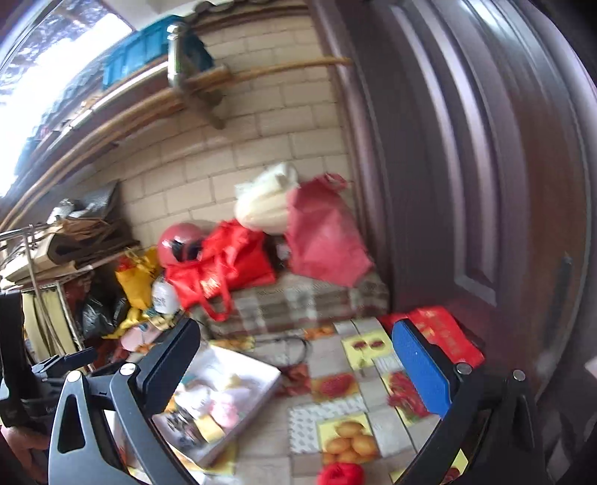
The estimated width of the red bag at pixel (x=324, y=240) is 23.4 cm.
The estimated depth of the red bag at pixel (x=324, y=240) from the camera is 73.1 cm.
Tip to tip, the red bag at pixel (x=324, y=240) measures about 34.9 cm.
